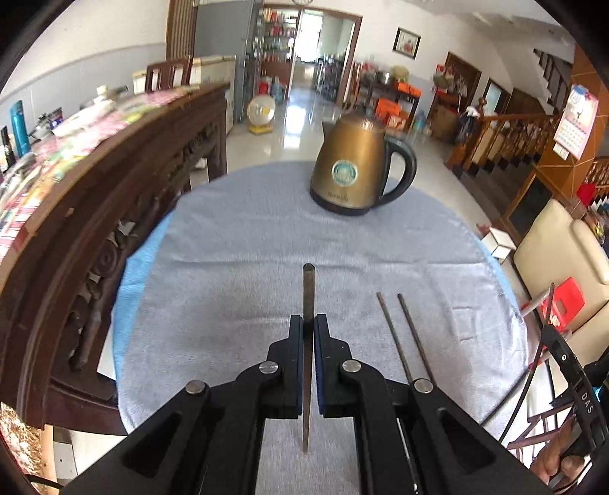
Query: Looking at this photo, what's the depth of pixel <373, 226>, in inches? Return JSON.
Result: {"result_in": 19.3}
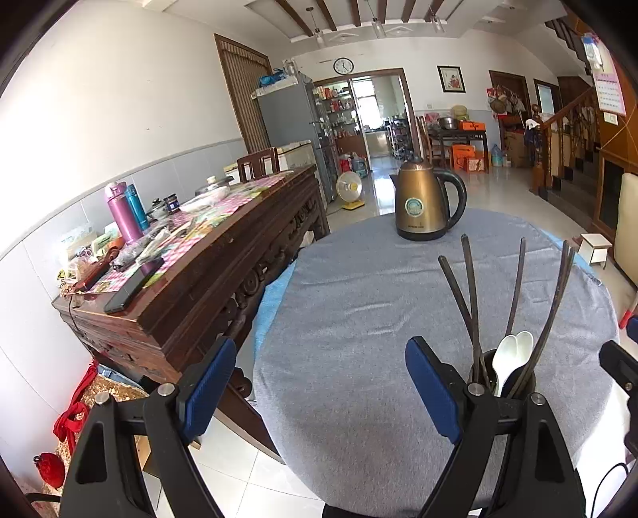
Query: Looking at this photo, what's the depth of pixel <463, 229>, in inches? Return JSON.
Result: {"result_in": 24.9}
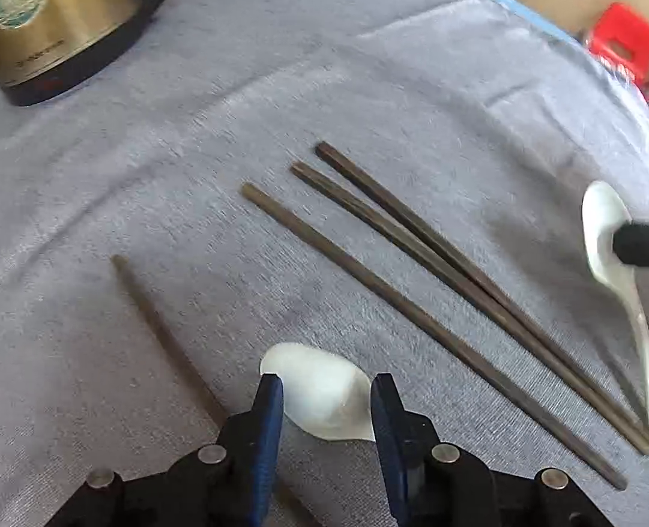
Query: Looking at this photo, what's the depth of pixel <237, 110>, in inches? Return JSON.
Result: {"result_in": 8.1}
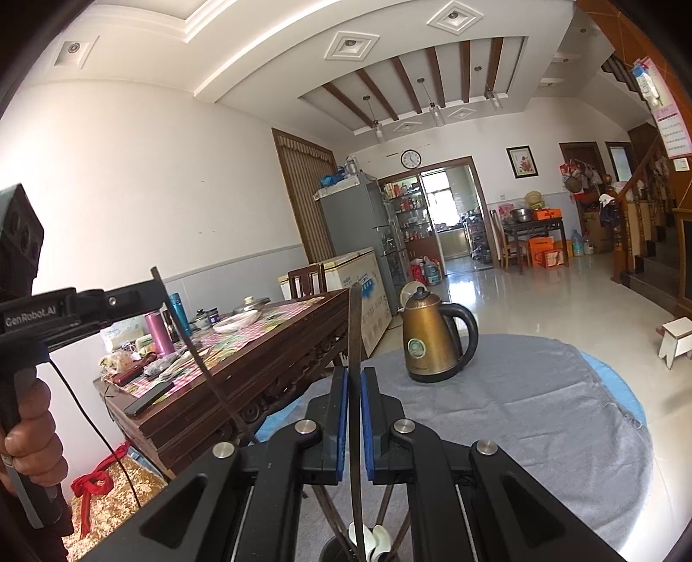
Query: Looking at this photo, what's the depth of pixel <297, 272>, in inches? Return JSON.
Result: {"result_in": 70.8}
